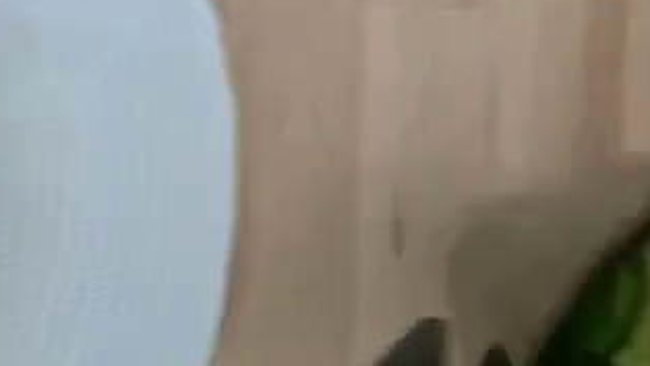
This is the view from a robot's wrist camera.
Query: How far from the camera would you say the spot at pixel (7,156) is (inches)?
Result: 8.5
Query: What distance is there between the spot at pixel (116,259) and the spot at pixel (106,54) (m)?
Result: 0.063
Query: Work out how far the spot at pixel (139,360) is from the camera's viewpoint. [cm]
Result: 21.3
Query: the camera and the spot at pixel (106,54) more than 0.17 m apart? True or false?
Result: True.
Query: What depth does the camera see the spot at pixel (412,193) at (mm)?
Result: 215
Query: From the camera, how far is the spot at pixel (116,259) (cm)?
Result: 21.5
